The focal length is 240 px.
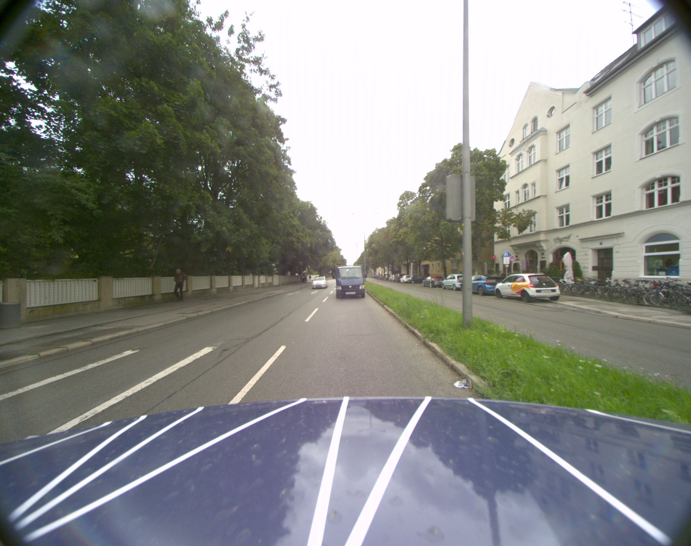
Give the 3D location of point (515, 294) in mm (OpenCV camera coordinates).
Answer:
(9777, 1085, 14084)

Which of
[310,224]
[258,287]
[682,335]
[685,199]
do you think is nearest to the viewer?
[682,335]

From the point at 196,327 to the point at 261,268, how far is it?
2285 cm

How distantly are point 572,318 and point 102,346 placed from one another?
15.0 m

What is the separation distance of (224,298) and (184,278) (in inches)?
131

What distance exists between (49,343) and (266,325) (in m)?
5.47

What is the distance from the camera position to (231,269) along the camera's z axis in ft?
69.0

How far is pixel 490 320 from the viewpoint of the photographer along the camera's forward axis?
28.0 feet

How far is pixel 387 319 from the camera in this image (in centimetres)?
870

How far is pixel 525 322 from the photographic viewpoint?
326 inches

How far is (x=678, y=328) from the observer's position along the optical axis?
7.08m

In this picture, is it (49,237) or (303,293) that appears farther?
(303,293)

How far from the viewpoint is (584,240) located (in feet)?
65.4

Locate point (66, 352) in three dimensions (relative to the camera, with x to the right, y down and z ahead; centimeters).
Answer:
(-656, 180, 568)

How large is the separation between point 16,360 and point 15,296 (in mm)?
4143

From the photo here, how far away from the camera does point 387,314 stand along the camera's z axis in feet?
32.0

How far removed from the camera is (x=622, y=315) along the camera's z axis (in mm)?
9051

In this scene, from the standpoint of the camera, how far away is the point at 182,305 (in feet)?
44.3

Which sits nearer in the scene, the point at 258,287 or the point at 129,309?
the point at 129,309

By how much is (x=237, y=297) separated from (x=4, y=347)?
11901mm

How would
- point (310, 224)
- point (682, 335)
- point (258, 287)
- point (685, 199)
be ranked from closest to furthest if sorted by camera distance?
point (682, 335)
point (685, 199)
point (258, 287)
point (310, 224)

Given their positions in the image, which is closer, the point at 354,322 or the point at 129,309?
the point at 354,322

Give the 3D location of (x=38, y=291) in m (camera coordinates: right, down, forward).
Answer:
(-10.51, 0.55, 8.27)
